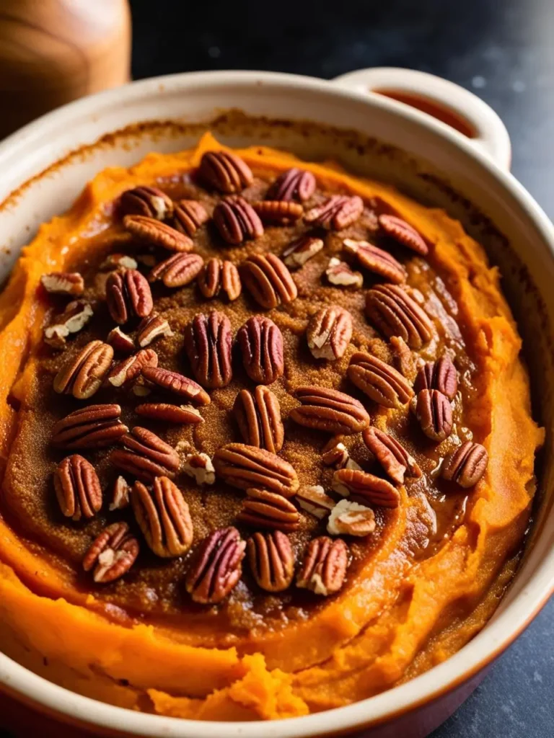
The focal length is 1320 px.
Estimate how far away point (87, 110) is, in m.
0.56
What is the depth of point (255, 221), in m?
0.53
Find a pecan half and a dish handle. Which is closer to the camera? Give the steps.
Pecan half: at (254, 469), depth ≈ 45.7 cm
Dish handle: at (437, 104), depth ≈ 58.0 cm
Comparison: 45.7 < 58.0
Closer to the camera: pecan half
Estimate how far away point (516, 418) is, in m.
0.50
